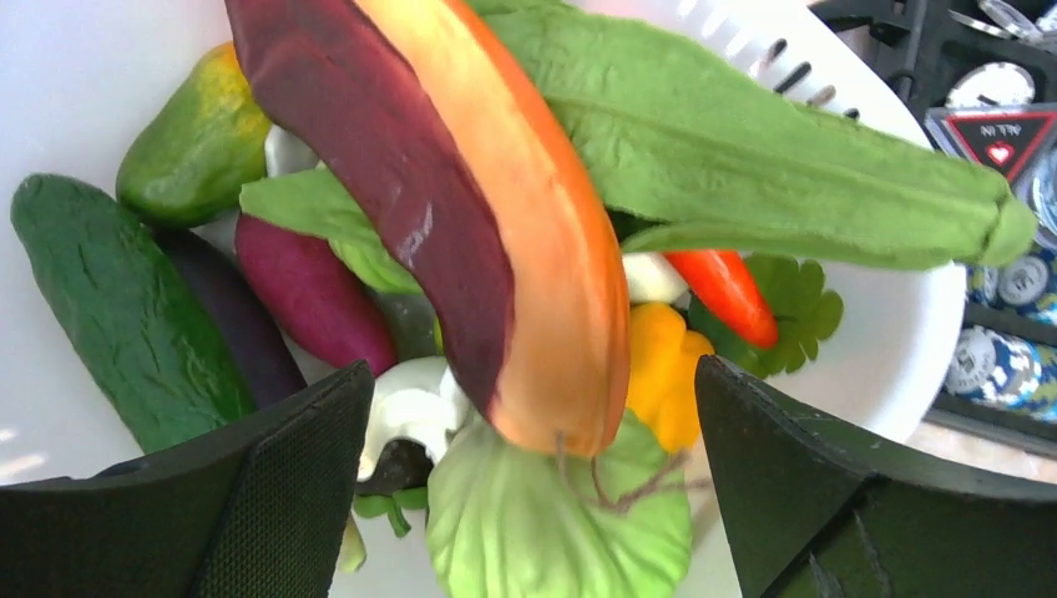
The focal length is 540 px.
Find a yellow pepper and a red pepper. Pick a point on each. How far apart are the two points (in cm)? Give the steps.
Yellow pepper: at (669, 348), depth ≈ 25.5 cm
Red pepper: at (713, 270), depth ≈ 24.4 cm
Offset across the image ≈ 4.0 cm
Depth offset = 25.5 − 24.4 = 1.1 cm
Distance = √(offset across the image² + depth offset²) = √(4.0² + 1.1²) = 4.1 cm
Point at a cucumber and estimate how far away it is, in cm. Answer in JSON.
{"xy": [130, 314], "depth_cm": 20.1}
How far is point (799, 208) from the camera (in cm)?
16.6
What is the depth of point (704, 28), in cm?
19.9
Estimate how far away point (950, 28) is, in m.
0.303
